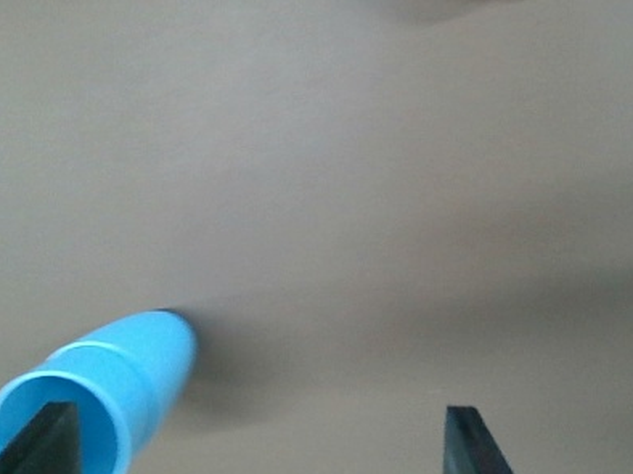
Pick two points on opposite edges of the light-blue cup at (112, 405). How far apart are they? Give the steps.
Physical size ~ 7.3 cm
Opposite edges: (46, 361), (152, 433)
Apparent size = sqrt((152 - 46)**2 + (433 - 361)**2) = 128 px
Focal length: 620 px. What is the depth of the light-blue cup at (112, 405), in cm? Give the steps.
Distance from the camera = focal length * physical size / apparent size = 620 * 7.3 / 128 = 35.4 cm
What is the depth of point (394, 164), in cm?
43.6
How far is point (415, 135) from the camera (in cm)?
43.2
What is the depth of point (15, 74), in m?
0.474
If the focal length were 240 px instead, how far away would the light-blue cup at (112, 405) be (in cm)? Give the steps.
Distance from the camera = focal length * physical size / apparent size = 240 * 7.3 / 128 = 13.7 cm
